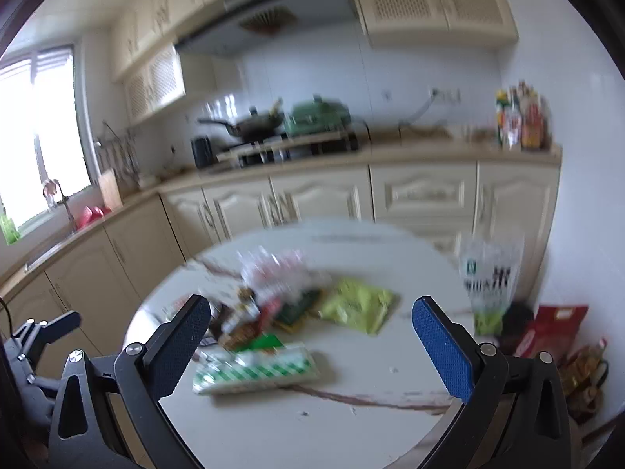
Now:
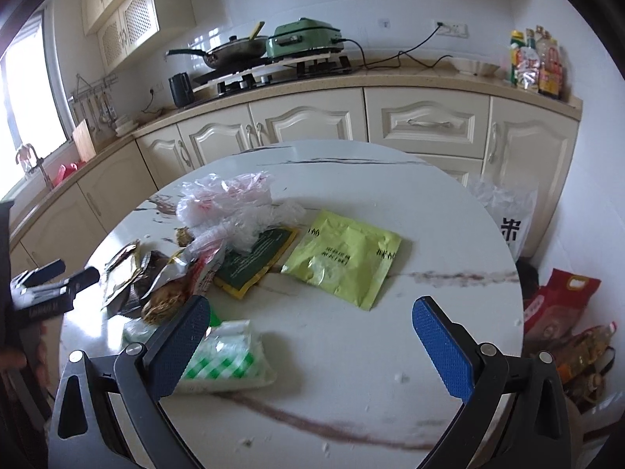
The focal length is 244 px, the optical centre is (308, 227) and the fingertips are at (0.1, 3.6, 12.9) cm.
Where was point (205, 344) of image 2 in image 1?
[274, 357]
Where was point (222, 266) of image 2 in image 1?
[280, 313]
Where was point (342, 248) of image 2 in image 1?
[356, 300]
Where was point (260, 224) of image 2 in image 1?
[302, 286]
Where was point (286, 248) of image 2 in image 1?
[319, 301]
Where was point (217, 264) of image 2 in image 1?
[277, 312]
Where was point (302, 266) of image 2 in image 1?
[332, 312]
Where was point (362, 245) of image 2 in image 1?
[368, 298]
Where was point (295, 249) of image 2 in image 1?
[326, 301]
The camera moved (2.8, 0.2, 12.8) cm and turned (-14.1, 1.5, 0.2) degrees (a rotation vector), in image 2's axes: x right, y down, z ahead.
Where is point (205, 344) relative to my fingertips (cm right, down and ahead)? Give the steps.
In image 1: (274, 357)
Lens distortion: too large to triangulate
Depth by eye ~ 14.5 cm
Right of the camera ~ -7.2 cm
Down from the camera ~ 8.2 cm
From the fingertips = (right, down, depth) - fingertips = (-7.2, 8.2, 14.5) - (0.1, 3.6, 12.9) = (-7.3, 4.6, 1.6) cm
Between the fingers? no
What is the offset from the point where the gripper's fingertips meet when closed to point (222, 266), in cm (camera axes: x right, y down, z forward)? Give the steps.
In image 1: (280, 313)
Lens distortion: small
With the camera's turn undone = (280, 313) rotated by (14.1, -1.5, -0.2) degrees = (275, 250)
Disparity in x = 275 - 222 = 53 px
Pixels from centre = 275 - 308 = -33 px
Depth = (focal length * move right - pixels from centre * move ahead) / disparity = (244 * 2.8 - (-33) * 12.8) / 53 = (683.2 - (-422.4)) / 53 = 1105.6 / 53 = 20.9 cm
Right of the camera ~ -7.8 cm
Down from the camera ~ 3.5 cm
From the fingertips = (right, down, depth) - fingertips = (-7.8, 3.5, 20.9) - (0.1, 3.6, 12.9) = (-7.9, -0.1, 8.0) cm
Between the fingers? no
